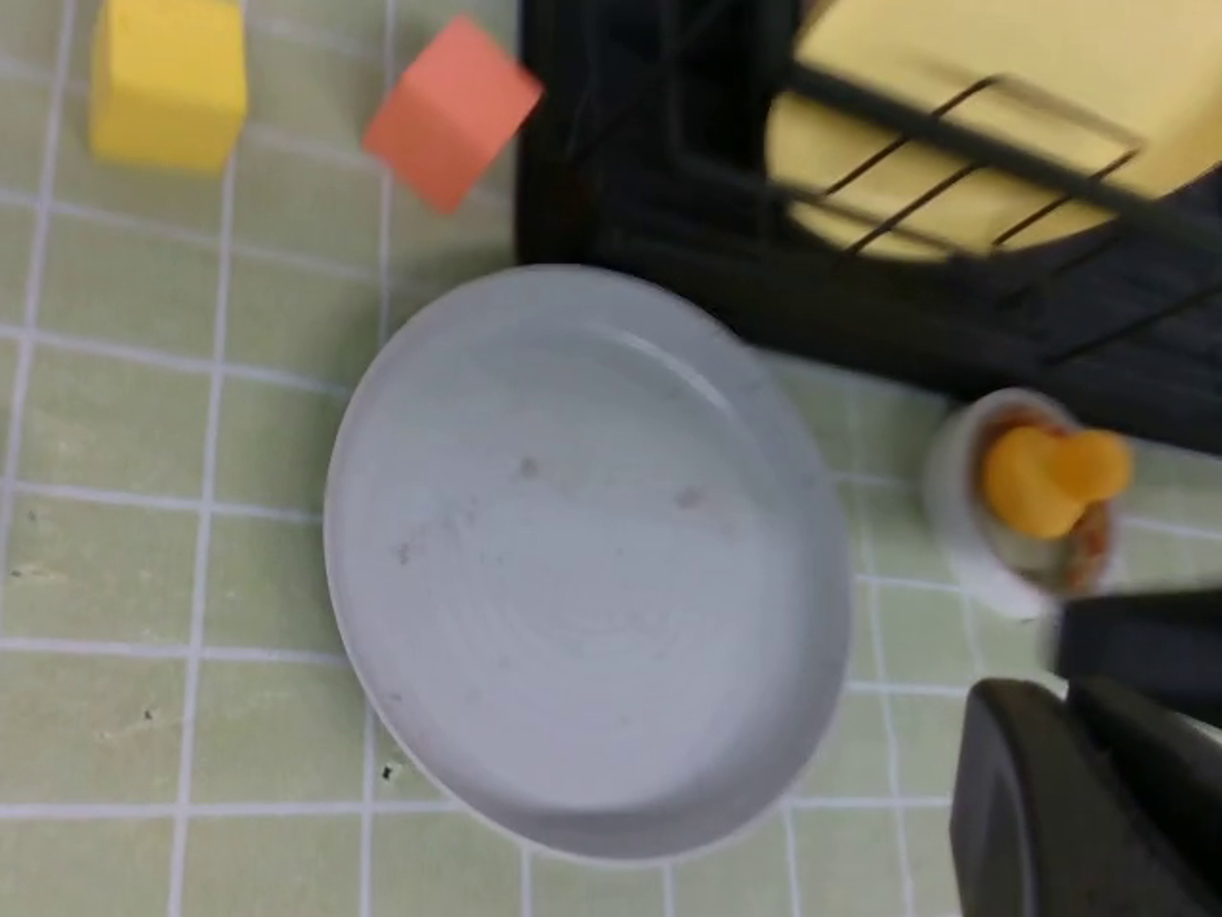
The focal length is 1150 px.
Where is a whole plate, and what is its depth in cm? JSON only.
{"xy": [583, 556], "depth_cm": 39.8}
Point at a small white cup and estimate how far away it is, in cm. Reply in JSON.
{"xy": [963, 507], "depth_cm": 46.5}
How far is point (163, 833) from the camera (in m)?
0.307
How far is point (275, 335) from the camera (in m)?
0.369
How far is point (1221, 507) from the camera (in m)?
0.591
